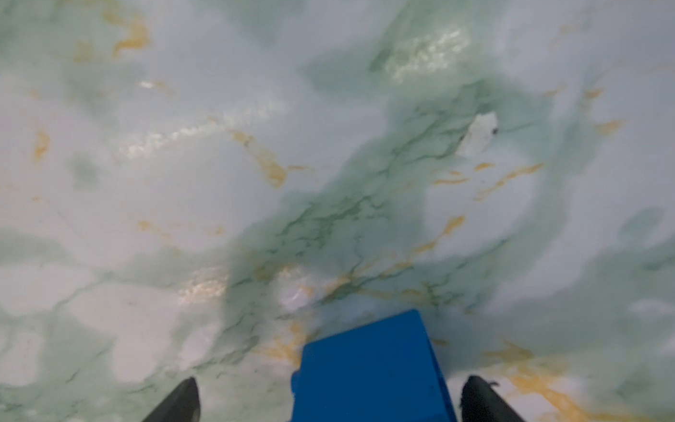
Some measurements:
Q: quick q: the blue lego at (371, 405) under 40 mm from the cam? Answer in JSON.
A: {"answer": false}
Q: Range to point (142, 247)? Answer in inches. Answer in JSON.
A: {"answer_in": 3.6}
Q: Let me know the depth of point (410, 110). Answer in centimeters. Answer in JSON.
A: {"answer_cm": 7.6}
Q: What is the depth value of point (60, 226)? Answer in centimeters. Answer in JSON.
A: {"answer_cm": 9.1}
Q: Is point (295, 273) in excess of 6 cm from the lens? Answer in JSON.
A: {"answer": true}
